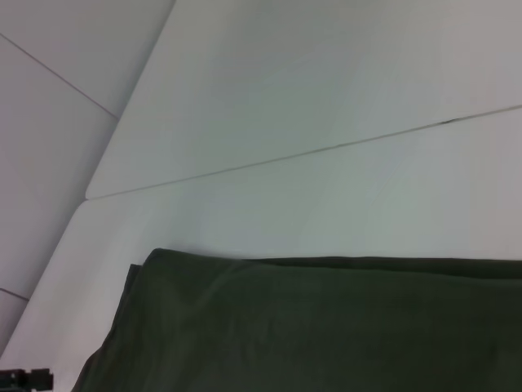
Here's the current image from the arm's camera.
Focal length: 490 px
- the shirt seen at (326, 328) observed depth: 40.7 cm
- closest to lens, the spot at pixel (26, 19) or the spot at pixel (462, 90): the spot at pixel (462, 90)
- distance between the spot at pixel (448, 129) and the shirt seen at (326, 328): 20.0 cm
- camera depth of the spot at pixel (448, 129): 43.3 cm
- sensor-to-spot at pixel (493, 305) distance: 32.7 cm
